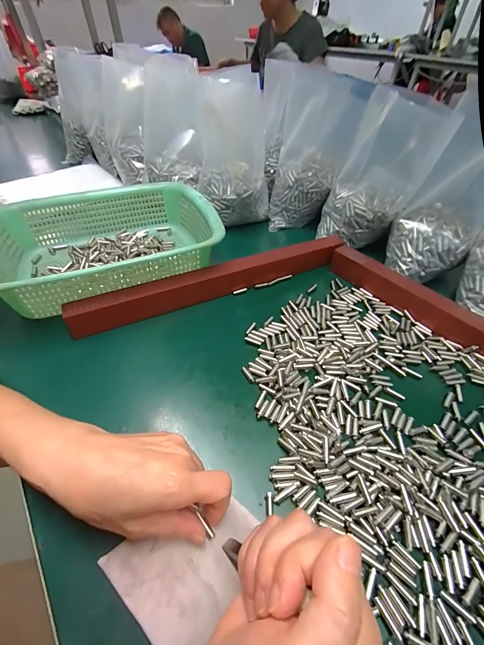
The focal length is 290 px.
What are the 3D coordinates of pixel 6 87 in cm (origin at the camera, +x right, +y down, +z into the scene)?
(-96.2, -96.0, 117.2)

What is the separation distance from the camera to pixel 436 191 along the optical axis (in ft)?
1.231

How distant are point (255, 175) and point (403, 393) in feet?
1.403

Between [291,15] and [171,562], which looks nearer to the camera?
[171,562]

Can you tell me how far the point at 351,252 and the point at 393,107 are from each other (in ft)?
0.589

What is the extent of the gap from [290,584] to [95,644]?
14.9 centimetres

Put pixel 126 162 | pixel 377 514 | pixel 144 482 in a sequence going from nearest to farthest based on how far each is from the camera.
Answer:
pixel 144 482 → pixel 377 514 → pixel 126 162

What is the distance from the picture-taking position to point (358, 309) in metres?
0.385

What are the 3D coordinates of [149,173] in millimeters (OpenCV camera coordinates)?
(-171, -276, 528)

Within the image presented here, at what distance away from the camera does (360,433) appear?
10.48 inches

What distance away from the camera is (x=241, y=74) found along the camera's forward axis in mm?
430

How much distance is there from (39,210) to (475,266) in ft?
2.000

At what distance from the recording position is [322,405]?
28.6 cm

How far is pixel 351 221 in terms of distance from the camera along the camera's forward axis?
0.450 metres

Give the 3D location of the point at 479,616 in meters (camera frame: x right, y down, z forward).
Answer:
(0.151, 0.188, 0.183)

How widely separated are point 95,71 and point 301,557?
872 millimetres

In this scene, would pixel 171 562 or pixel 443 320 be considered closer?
pixel 171 562

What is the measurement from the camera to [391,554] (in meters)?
0.204

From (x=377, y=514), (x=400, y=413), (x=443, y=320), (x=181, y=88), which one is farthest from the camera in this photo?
(x=181, y=88)

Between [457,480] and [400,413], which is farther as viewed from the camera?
[400,413]

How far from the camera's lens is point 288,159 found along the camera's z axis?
50.2cm

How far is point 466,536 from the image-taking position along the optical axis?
0.212 meters
